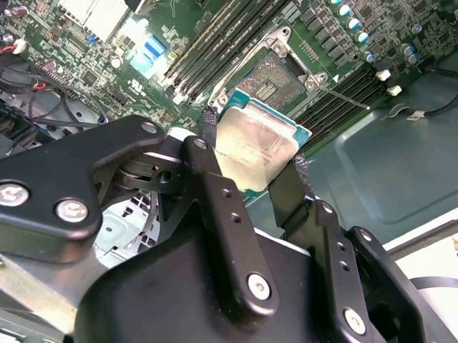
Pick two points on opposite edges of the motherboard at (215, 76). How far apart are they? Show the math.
True span ~ 35.3 cm
Opposite edges: (49, 76), (418, 76)
Apparent span = 418 - 49 = 369 px
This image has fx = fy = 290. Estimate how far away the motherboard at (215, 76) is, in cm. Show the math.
Depth = focal length * true span / apparent span = 290 * 35.3 / 369 = 27.7 cm
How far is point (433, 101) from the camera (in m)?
0.237
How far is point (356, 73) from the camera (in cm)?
26.3
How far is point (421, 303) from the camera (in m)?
0.088
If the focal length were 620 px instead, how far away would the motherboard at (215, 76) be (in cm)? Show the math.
Depth = focal length * true span / apparent span = 620 * 35.3 / 369 = 59.3 cm
